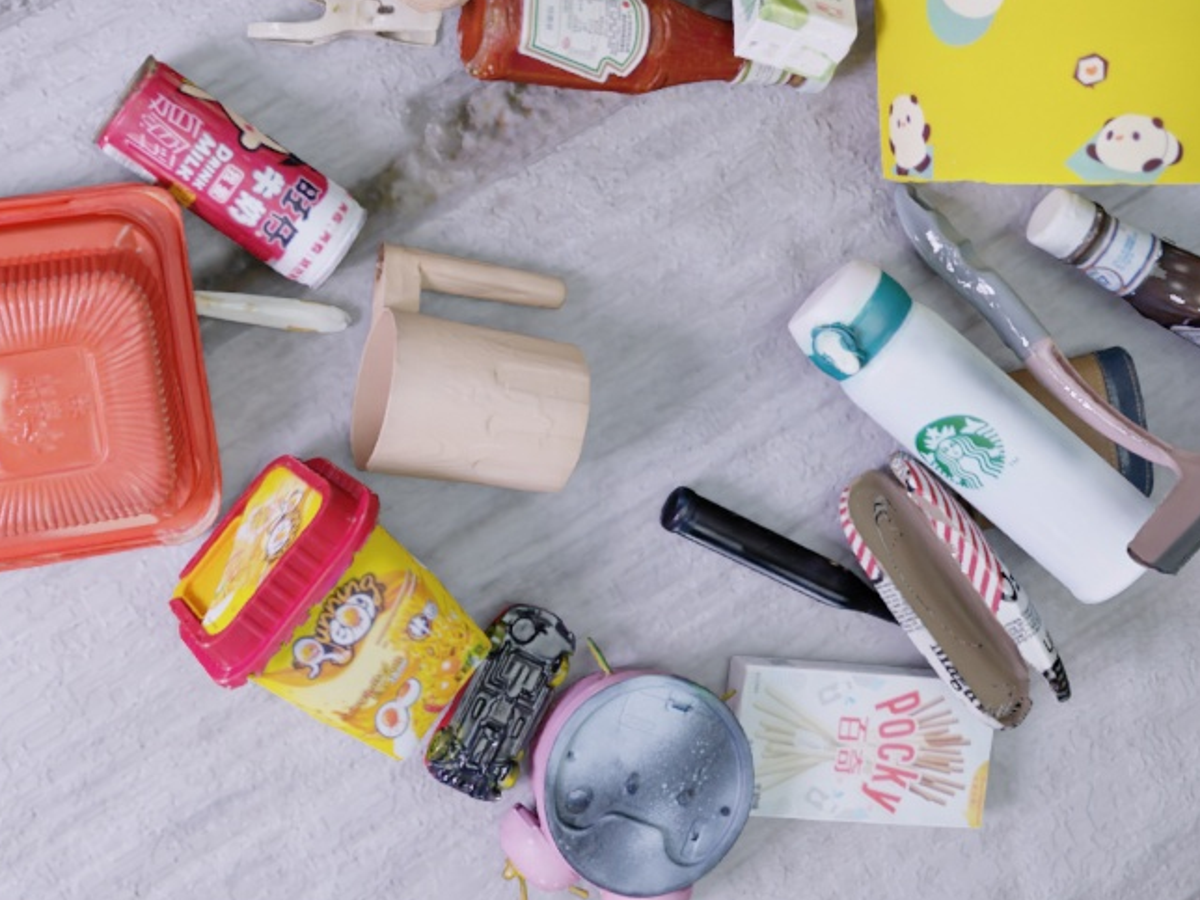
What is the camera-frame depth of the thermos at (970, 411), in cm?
91.8
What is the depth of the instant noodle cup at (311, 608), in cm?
84.9
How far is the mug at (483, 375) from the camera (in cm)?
87.8
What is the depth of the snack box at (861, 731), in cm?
96.0
